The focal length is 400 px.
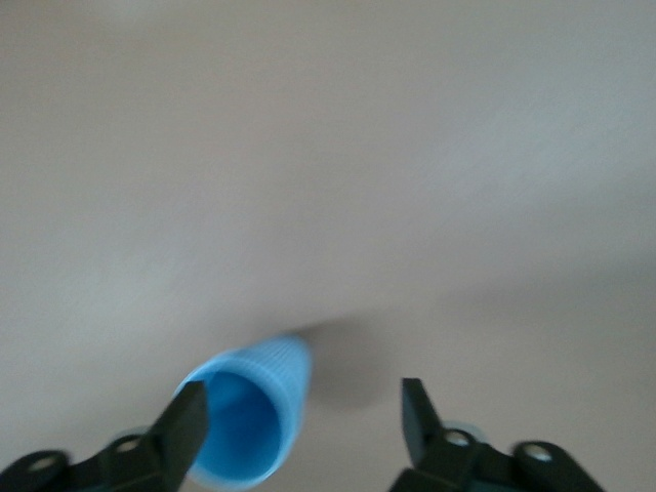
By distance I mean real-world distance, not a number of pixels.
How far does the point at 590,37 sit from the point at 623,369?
0.941 feet

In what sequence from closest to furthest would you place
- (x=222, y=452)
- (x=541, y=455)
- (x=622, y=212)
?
(x=541, y=455)
(x=222, y=452)
(x=622, y=212)

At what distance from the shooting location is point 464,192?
354 mm

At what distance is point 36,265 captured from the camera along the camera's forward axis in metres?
0.41

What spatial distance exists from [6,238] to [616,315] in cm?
59.6

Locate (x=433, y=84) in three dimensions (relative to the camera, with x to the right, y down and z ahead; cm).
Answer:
(9.2, -14.7, 35.6)

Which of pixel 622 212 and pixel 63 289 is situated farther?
pixel 63 289

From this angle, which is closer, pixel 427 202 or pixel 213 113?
pixel 427 202

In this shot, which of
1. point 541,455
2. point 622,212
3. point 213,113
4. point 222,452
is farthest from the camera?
point 213,113

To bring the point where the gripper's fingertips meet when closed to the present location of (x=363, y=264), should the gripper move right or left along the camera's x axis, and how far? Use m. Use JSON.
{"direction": "right", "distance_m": 0.041}

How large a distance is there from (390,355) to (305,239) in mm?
133

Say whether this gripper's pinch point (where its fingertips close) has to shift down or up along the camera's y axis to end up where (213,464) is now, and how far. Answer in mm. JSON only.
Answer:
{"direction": "down", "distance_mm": 80}

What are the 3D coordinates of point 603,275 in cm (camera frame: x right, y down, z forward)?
(23.5, 2.4, 33.9)

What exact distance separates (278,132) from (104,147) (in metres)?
0.18

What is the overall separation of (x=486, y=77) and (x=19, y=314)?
0.52 meters

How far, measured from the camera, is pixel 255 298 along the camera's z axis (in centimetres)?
38.2

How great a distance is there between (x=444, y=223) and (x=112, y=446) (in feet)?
1.01

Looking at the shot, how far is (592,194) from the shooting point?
339 mm

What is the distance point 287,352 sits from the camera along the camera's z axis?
331mm

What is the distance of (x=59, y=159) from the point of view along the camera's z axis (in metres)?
0.40

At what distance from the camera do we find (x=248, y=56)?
37.8 centimetres

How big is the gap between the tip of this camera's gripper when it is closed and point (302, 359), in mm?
192

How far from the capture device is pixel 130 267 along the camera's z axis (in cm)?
39.6

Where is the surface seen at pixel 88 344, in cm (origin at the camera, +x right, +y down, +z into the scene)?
(-24.9, 10.0, 40.5)

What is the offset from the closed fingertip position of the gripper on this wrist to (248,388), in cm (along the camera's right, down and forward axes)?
(-5.6, 5.5, 15.8)

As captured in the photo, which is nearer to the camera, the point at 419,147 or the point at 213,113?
the point at 419,147

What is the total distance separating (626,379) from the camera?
338 millimetres
